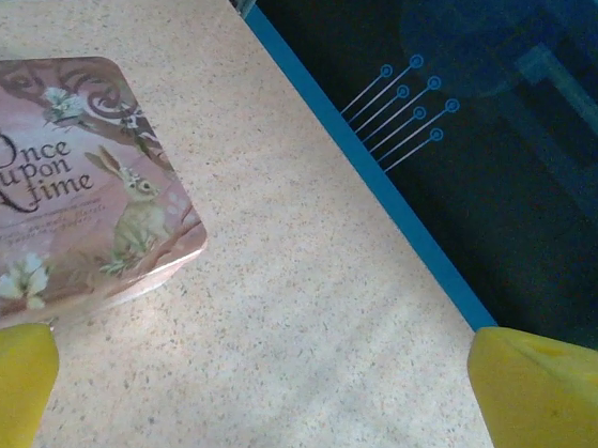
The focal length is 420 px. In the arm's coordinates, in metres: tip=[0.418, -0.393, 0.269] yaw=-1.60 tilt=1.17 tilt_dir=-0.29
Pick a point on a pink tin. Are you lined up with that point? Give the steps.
Pink tin: at (54, 184)
Spot straight below the gripper: (65, 437)
Gap right in the image ≈ -0.057 m
Gap up in the image ≈ 0.130 m
Image right, in the arm's axes = (cos(yaw), sin(yaw)) = (cos(-1.60), sin(-1.60)) = (-0.029, -1.000)
Image up, in the arm's axes = (-sin(yaw), cos(yaw)) = (1.000, -0.029)
Move = gap right × image right + gap up × image up = -0.057 × (-0.029, -1.000) + 0.130 × (1.000, -0.029) = (0.132, 0.053) m
Target = tip + move = (0.418, -0.393) + (0.132, 0.053) = (0.550, -0.340) m
Distance to move = √(0.132² + 0.053²) = 0.142 m
Lined up (within 0.02 m)? 0.142 ≥ 0.02, so no
